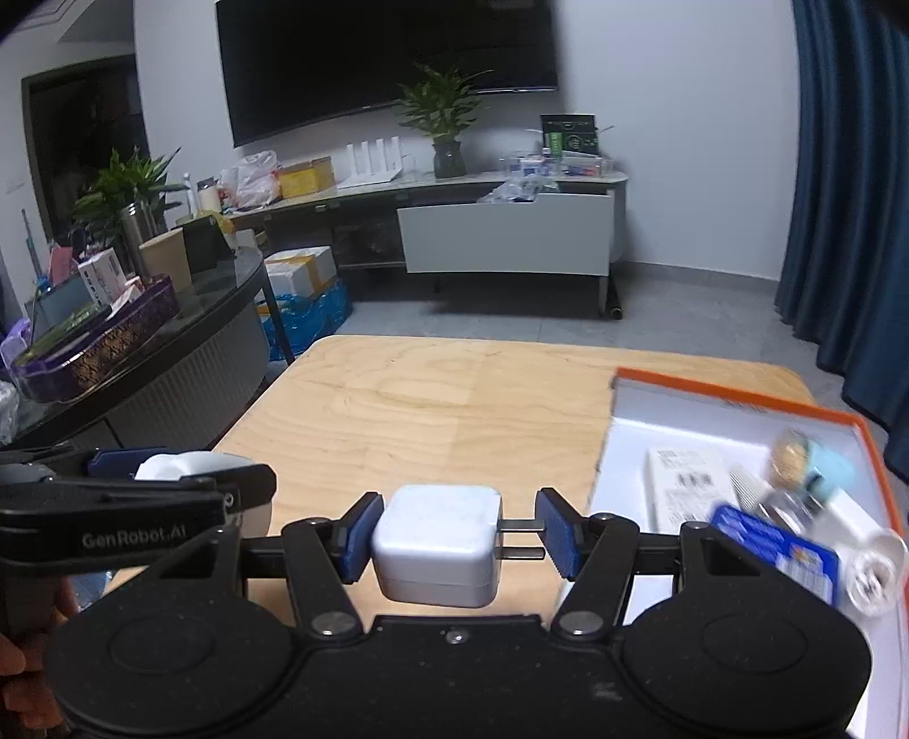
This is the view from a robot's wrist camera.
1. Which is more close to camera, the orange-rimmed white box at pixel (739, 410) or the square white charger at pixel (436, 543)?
The square white charger is closer.
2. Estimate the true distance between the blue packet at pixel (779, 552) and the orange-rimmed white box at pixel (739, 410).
Close to 6 inches.
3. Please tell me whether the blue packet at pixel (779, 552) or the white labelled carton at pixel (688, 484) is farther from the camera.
the white labelled carton
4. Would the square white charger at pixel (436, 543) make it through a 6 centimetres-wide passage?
Yes.
